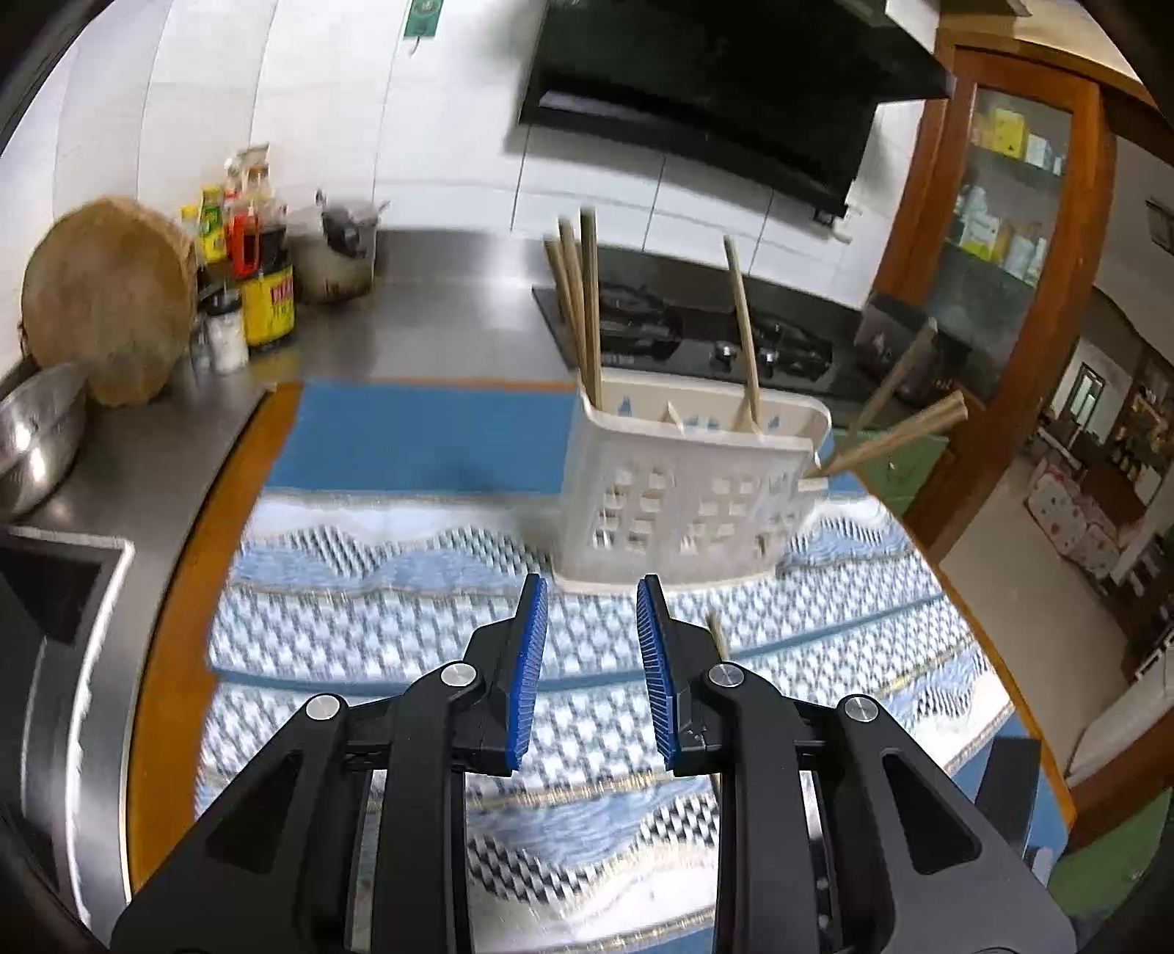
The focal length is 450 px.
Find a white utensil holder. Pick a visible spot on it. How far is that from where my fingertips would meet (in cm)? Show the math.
Where the fingertips would meet: pixel (591, 592), depth ~ 13.1 cm
White utensil holder: pixel (682, 494), depth ~ 27.1 cm
Ahead = object depth - fingertip depth = 27.1 - 13.1 = 14.0 cm
Right of the fingertips ~ 5.5 cm
Down from the fingertips ~ -2.3 cm
Distance = sqrt(ahead**2 + right**2 + down**2) = sqrt(14.0**2 + 5.5**2 + (-2.3)**2) = 15.2 cm
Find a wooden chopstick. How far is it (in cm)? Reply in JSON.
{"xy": [588, 303], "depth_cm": 22.8}
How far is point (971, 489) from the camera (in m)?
0.967
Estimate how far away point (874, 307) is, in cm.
97.9
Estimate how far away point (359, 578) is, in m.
0.283
